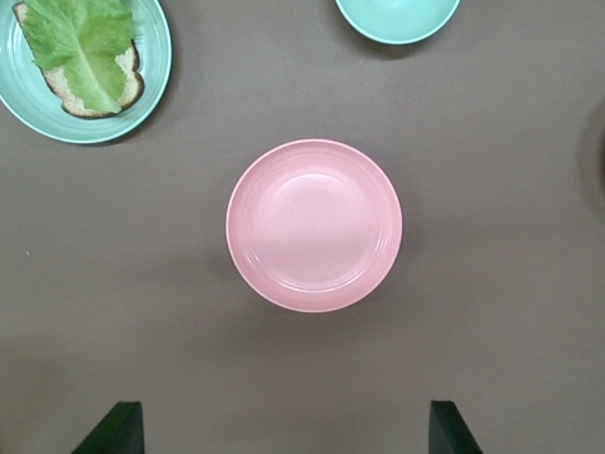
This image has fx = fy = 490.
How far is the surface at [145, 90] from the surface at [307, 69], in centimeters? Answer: 18.0
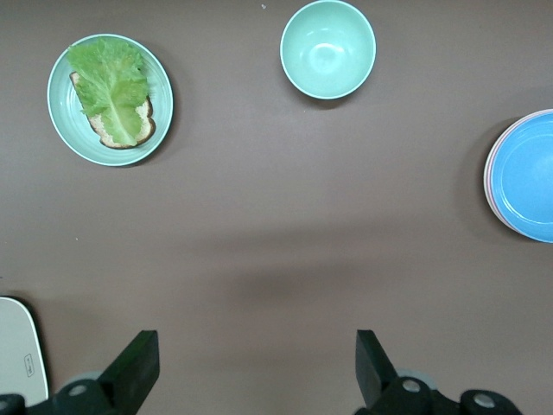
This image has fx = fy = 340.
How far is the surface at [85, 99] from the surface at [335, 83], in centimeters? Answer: 39.1
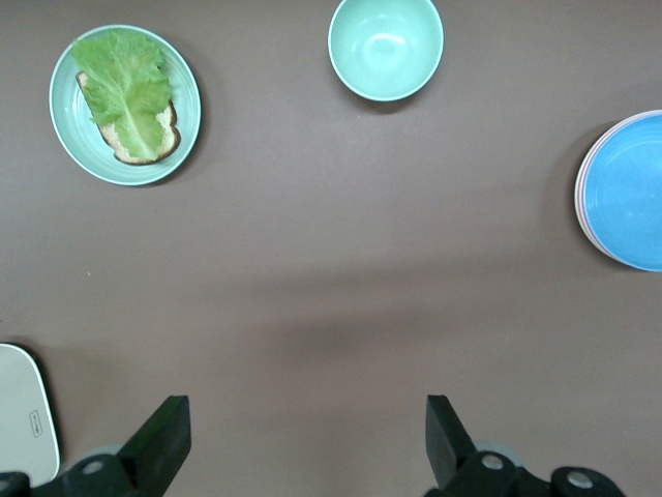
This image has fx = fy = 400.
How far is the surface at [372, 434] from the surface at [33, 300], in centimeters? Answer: 54.2
